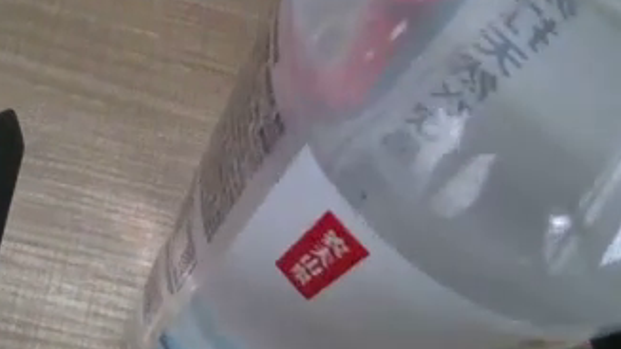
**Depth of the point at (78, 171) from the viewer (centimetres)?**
20.8 cm

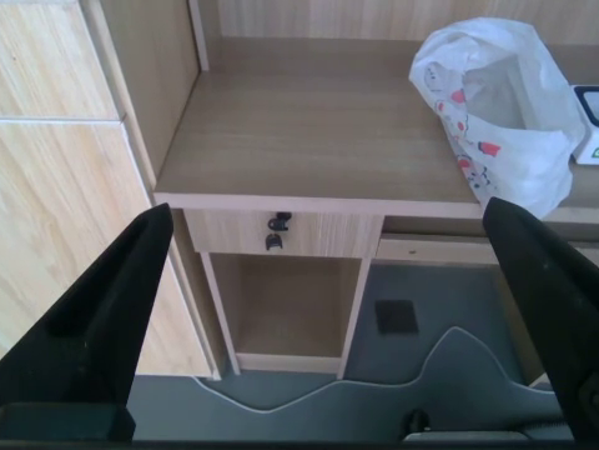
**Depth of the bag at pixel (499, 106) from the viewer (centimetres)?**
61.3 cm

